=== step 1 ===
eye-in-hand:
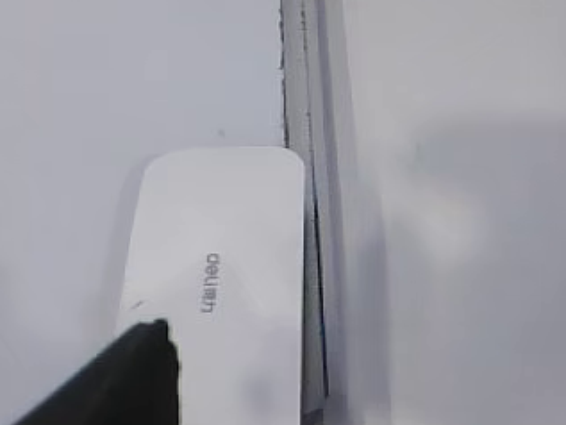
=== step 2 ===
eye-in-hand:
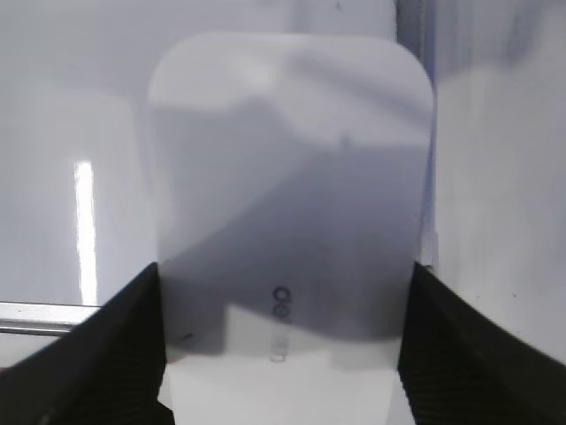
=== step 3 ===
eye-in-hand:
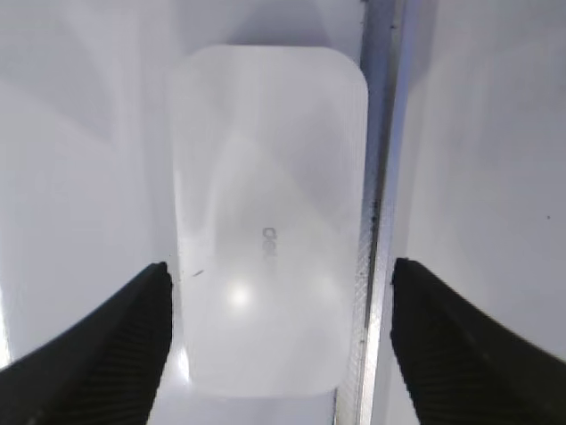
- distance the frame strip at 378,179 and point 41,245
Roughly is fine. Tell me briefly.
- That's roughly 15cm.
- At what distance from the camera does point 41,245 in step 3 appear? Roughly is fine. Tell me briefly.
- Approximately 19cm.
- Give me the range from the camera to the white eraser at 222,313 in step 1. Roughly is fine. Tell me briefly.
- The white eraser at 222,313 in step 1 sits about 29cm away.
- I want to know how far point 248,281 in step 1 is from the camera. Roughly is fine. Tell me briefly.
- It's about 29cm away.
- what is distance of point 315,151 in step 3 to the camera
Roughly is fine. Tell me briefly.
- Its depth is about 16cm.
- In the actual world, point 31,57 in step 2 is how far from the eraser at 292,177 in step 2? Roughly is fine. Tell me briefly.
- 21cm
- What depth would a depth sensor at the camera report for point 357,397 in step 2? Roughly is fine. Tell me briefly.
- Approximately 12cm.
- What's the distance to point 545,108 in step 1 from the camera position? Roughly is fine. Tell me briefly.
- It's roughly 35cm from the lens.
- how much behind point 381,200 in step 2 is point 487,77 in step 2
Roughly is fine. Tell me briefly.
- Approximately 11cm.
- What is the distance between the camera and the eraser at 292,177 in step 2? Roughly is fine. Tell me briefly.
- Looks like 10cm.
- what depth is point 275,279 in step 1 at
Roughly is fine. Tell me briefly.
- 29cm.
